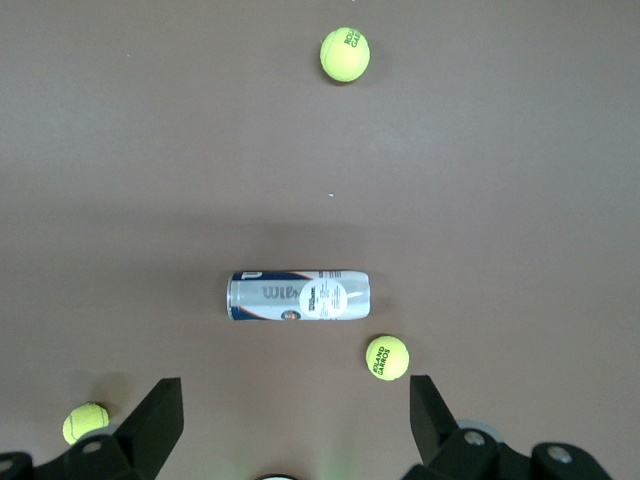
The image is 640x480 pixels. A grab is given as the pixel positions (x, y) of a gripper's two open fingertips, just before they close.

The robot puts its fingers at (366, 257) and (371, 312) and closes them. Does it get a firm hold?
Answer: No

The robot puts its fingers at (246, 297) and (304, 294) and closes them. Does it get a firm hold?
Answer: No

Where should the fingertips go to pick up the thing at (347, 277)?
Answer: [[293, 266], [300, 321]]

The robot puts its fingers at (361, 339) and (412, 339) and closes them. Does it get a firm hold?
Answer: No

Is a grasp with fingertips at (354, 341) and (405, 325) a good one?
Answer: No

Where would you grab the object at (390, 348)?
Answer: [[361, 363], [412, 348]]

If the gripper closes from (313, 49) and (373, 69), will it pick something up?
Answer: Yes

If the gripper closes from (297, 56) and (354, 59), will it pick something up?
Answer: No

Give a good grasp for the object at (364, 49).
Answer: [[313, 51], [375, 63]]

